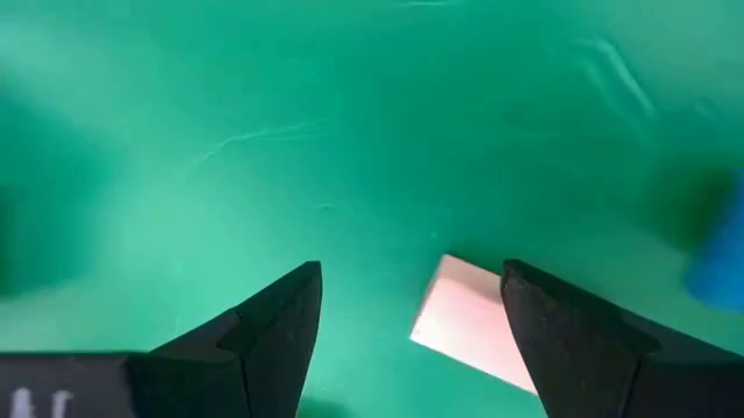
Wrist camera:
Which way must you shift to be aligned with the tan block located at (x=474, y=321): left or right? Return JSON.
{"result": "right"}
